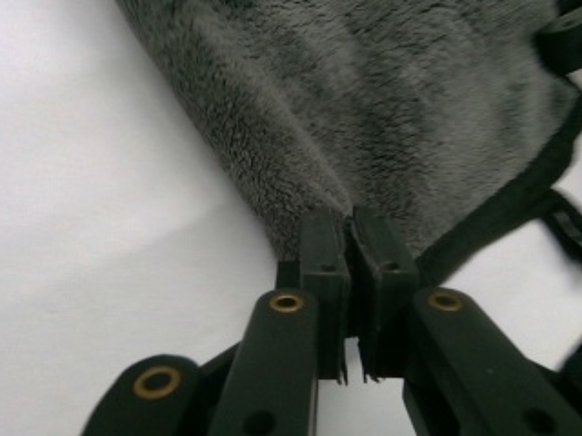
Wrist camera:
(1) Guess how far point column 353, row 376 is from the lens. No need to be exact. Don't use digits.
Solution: twelve centimetres
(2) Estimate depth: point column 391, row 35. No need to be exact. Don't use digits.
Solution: fourteen centimetres
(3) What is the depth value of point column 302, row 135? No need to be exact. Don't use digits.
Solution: eleven centimetres
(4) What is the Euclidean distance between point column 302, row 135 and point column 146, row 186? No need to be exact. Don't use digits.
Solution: five centimetres
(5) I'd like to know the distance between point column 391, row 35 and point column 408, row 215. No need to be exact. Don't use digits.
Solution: seven centimetres
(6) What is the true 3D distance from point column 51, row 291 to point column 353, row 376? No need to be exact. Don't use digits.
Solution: nine centimetres
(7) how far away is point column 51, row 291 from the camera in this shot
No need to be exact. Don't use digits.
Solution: eleven centimetres
